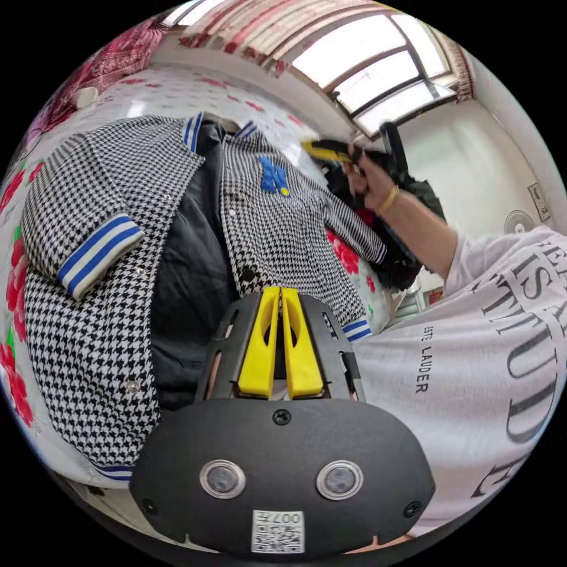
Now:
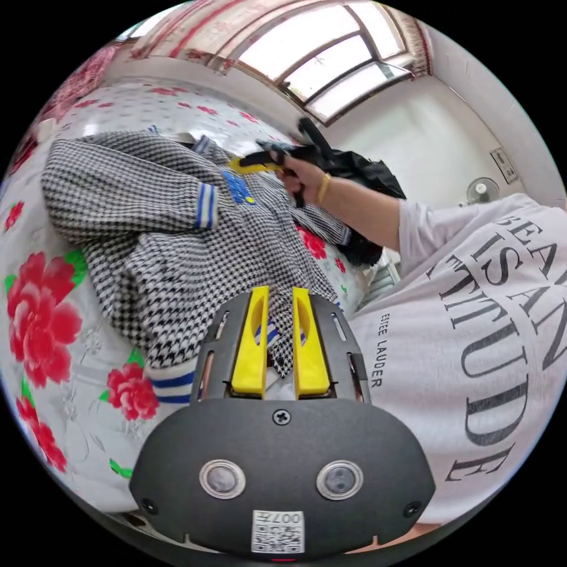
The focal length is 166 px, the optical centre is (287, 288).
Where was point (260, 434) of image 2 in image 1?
on the gripper
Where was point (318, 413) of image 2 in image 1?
on the gripper
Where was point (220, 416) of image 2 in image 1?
on the gripper
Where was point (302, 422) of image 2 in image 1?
on the gripper
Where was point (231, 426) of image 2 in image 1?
on the gripper
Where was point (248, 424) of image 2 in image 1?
on the gripper
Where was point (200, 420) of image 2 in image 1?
on the gripper
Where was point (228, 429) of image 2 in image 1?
on the gripper
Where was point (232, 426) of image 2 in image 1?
on the gripper
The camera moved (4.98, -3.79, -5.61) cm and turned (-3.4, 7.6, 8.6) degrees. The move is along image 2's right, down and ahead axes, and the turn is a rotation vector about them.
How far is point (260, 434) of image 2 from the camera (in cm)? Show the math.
Match in image 1: it moves with the camera, so can't triangulate
Depth by eye ≈ 4.0 cm
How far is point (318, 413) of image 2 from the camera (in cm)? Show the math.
Match in image 1: it moves with the camera, so can't triangulate
Depth by eye ≈ 4.6 cm
